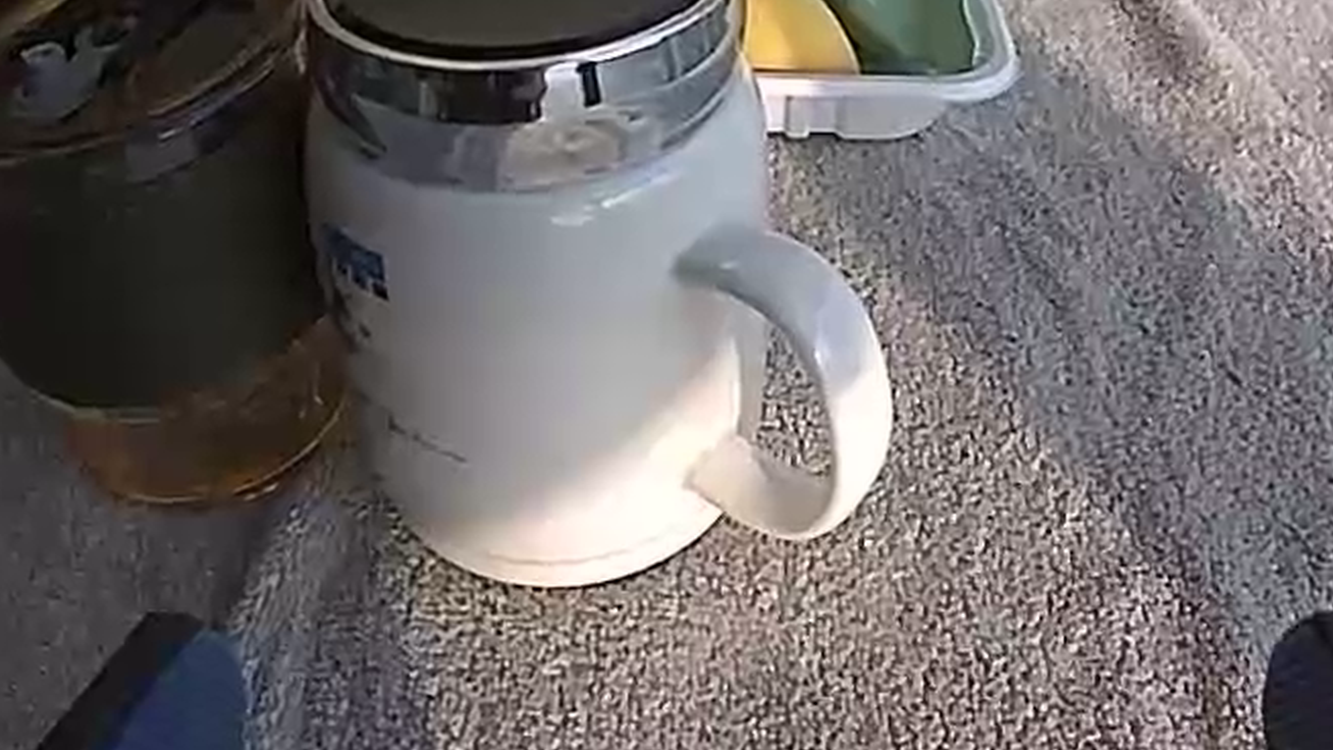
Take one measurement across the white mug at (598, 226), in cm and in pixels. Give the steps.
Physical size ≈ 7.9 cm
Opposite edges: (328, 291), (764, 187)
Size in the image = √((764 - 328)² + (291 - 187)²) = 448 px
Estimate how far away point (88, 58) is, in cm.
21.5
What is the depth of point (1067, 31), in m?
0.436
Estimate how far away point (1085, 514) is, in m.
0.265
